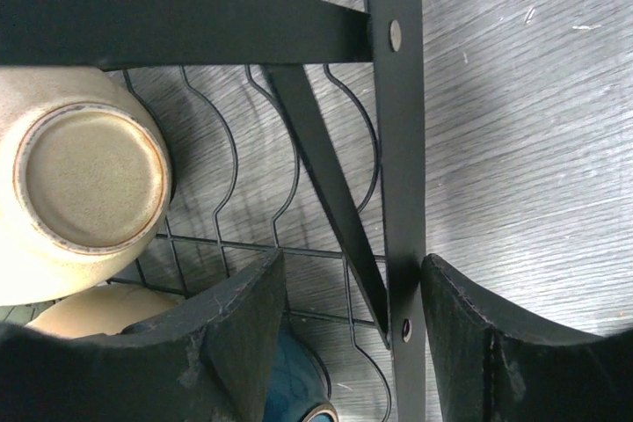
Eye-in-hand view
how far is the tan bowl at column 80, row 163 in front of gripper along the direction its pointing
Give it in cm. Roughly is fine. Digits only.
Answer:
2
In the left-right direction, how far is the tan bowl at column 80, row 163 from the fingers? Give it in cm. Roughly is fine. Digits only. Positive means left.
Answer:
10
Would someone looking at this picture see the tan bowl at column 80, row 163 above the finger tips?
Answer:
yes
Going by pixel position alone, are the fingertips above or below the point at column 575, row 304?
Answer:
above
